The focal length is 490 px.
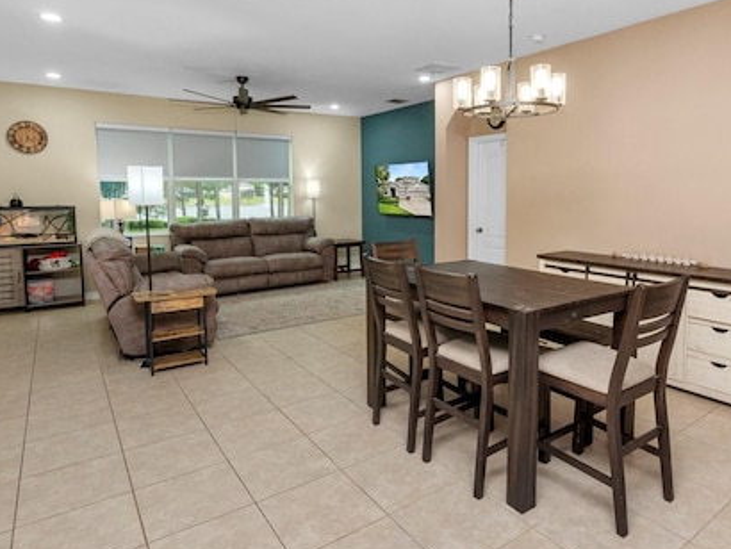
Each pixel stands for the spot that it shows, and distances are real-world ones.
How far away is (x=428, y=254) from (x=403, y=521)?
5.13m

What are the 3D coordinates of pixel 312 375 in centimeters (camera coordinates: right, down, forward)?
(-36, 71, 372)

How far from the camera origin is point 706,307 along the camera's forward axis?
112 inches

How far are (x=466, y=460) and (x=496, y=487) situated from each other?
249 mm

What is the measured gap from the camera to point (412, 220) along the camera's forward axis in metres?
7.27

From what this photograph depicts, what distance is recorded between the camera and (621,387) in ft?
6.25

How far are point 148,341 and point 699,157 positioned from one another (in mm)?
4205

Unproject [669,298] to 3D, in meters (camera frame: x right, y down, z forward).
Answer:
(1.22, 0.10, 1.85)

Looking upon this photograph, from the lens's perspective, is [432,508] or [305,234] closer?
[432,508]

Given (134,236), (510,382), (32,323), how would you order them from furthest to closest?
(134,236) > (32,323) > (510,382)

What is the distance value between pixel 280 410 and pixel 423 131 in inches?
190

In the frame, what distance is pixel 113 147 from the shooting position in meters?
6.70

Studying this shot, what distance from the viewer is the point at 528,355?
2.00 metres

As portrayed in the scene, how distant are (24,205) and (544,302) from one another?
645 centimetres

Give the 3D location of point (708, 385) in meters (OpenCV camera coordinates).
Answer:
(2.16, 0.70, 2.92)

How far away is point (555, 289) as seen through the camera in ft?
7.84

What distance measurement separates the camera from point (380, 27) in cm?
374

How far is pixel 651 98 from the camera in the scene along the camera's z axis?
334 cm

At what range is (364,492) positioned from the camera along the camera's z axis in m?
2.30

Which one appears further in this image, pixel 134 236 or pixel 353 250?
pixel 353 250

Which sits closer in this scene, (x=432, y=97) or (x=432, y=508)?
(x=432, y=508)

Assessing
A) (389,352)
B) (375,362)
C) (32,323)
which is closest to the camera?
(375,362)

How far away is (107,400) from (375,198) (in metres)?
5.35
